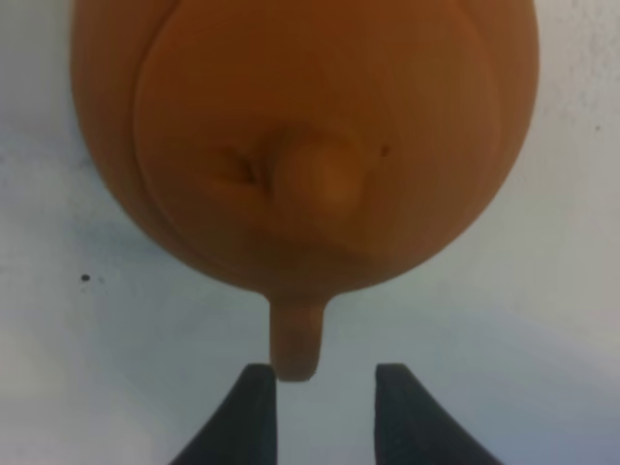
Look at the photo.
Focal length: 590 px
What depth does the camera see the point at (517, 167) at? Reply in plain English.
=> 19.3 centimetres from the camera.
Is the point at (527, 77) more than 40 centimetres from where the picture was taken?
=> nope
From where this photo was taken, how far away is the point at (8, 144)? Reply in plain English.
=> The depth is 17.5 centimetres.
